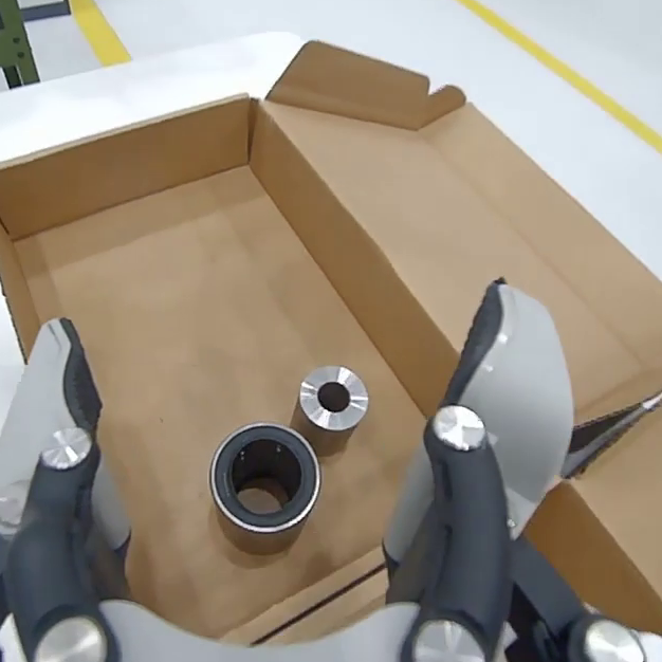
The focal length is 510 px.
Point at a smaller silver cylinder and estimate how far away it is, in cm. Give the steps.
Pixel: (330, 406)
Edge pixels: (299, 390), (356, 426)
Span in the image = sqrt((356 - 299)^2 + (426 - 390)^2) = 67 px
Real span: about 3.7 cm
Depth = focal length * real span / span in the image = 510 * 3.7 / 67 = 28.2 cm
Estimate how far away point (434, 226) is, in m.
0.37
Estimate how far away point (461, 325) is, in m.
0.30
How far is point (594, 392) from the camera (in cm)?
33.0
